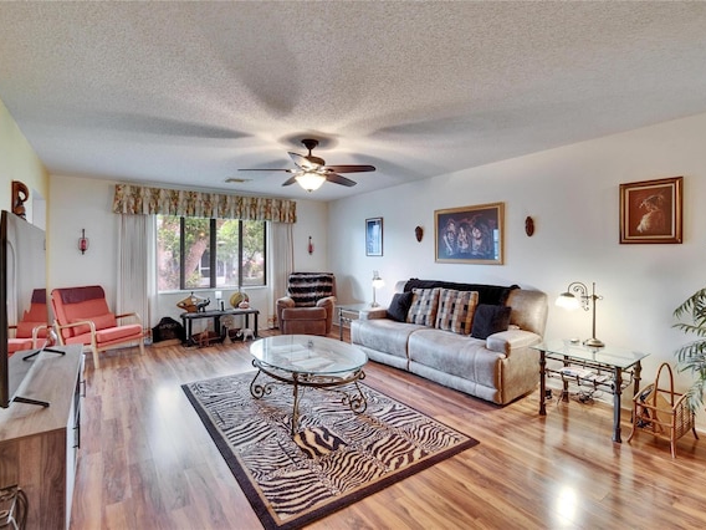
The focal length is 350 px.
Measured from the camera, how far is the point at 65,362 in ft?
7.97

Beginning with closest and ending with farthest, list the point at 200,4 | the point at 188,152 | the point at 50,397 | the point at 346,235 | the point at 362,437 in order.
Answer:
the point at 200,4, the point at 50,397, the point at 362,437, the point at 188,152, the point at 346,235

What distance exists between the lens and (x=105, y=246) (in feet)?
16.8

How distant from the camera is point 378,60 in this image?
192cm

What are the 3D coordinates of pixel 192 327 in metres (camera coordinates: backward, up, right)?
(-5.50, -0.96, -2.46)

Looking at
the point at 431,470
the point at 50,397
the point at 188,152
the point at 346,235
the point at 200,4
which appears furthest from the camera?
the point at 346,235

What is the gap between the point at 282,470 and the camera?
2241mm

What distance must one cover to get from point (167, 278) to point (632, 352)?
594 centimetres

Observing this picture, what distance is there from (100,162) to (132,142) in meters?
1.10

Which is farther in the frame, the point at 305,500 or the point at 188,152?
the point at 188,152

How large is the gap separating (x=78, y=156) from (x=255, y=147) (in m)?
2.01

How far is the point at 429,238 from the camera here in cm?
490

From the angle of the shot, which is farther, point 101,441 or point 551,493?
point 101,441

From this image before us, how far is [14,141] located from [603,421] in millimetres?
5237

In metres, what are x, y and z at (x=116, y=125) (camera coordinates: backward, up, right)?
(-2.94, 1.14, -1.92)

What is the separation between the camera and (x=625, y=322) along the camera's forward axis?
3.01m

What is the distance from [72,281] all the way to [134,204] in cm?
132

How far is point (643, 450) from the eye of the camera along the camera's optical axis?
7.84 ft

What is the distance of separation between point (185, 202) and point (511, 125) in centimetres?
473

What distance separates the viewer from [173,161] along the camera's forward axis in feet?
13.3

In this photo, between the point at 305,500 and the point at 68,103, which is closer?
the point at 305,500

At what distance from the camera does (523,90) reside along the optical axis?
2.24 metres

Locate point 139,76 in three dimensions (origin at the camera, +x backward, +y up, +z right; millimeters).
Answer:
(-2131, 1116, -1258)
